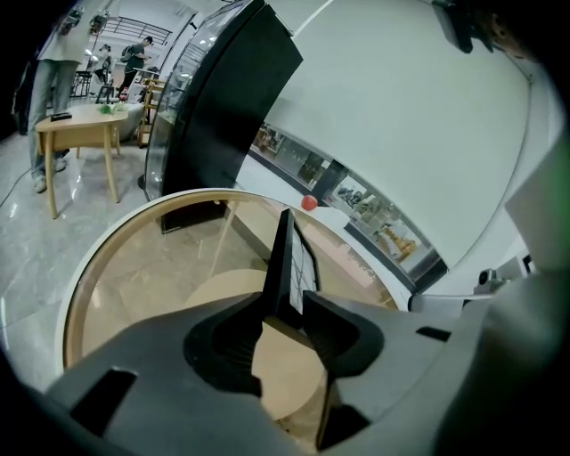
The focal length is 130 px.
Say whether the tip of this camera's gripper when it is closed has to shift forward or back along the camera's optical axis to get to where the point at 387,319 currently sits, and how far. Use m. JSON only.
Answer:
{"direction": "back", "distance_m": 0.065}

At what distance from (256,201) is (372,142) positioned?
25.23 inches

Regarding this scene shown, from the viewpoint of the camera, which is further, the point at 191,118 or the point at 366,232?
the point at 366,232

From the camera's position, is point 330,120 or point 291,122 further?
point 291,122

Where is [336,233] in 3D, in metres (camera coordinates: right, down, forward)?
(0.172, 0.021, 0.434)

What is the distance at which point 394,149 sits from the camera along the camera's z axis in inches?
19.15

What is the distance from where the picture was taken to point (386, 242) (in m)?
0.810

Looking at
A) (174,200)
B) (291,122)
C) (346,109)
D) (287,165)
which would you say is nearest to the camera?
(174,200)

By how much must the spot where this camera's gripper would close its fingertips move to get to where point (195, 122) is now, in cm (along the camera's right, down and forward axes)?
(-32.0, -42.1, 23.6)

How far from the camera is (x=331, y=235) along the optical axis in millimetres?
438

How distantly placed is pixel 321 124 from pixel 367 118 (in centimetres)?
24.7

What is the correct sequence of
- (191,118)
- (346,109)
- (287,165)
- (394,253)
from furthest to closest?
1. (287,165)
2. (394,253)
3. (346,109)
4. (191,118)

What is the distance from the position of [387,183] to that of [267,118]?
835 mm

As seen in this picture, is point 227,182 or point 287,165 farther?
point 287,165

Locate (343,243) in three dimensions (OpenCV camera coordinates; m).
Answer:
(0.197, 0.054, 0.432)

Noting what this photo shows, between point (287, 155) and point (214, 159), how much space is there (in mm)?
680

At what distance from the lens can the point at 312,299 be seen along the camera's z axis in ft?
0.274

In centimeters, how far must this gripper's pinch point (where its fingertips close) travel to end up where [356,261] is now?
38.8

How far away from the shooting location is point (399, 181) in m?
0.515

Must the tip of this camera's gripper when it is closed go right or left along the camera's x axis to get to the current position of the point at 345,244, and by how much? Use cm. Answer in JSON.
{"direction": "right", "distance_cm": 19.5}

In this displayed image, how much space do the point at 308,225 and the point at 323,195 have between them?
16.49 inches

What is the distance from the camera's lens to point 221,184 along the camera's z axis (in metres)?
0.672

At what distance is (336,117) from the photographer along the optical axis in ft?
1.883

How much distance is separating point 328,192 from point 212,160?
670mm

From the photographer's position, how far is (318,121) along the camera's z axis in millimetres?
623

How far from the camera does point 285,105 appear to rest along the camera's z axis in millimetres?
678

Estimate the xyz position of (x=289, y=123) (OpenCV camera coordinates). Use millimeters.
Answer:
(24, -637, 700)
